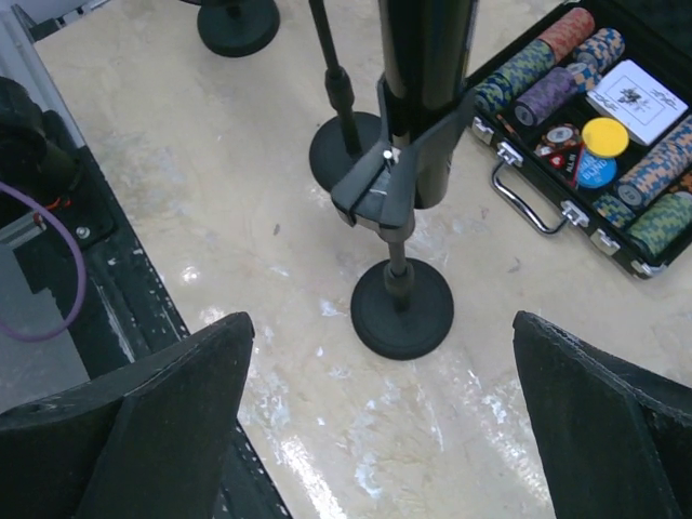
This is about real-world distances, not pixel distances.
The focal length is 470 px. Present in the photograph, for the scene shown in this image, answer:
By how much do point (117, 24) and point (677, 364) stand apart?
2.676 feet

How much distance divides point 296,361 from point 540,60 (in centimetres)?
43.7

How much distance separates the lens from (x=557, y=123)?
528 mm

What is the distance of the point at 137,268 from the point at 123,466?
51.7 centimetres

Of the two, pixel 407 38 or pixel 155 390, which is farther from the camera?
pixel 407 38

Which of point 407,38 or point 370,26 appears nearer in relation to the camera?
point 407,38

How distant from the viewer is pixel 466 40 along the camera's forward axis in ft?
0.58

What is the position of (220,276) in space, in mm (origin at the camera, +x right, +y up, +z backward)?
(-141, -19, -544)

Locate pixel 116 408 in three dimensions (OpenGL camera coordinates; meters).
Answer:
(-0.039, -0.025, -0.082)

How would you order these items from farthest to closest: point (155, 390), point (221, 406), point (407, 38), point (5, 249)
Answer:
point (5, 249), point (407, 38), point (221, 406), point (155, 390)

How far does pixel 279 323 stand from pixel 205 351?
0.41 meters

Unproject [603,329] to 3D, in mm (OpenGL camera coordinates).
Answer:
(271, -73, -469)

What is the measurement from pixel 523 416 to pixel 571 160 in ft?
0.93

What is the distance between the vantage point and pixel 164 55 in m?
0.65

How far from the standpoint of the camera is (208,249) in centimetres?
55.6

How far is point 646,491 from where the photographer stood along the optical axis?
0.07 m

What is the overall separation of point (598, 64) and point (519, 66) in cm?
9.4

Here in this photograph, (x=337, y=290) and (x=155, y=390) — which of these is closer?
(x=155, y=390)

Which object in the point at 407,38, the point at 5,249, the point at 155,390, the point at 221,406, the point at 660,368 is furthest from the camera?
the point at 5,249

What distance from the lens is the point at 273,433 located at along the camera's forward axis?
1.593ft

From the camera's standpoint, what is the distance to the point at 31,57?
67.2 cm

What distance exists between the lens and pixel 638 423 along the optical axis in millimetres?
75

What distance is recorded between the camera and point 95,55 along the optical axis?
663mm
